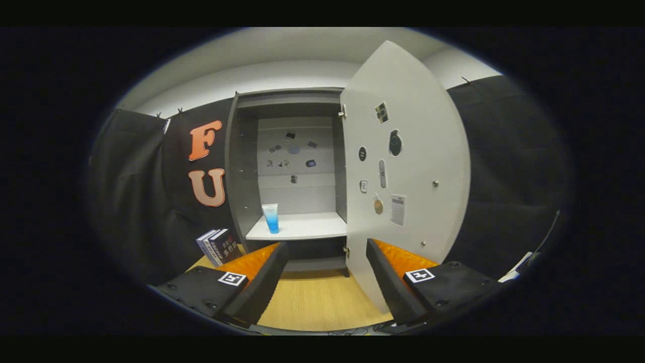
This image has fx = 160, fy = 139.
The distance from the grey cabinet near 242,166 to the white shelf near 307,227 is 14.1 inches.
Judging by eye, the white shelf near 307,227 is 24.4 inches from the camera.
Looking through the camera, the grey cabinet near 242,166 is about 21.0 inches away.
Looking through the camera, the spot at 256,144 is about 28.0 inches away.
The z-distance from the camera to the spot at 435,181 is 6.6 inches.
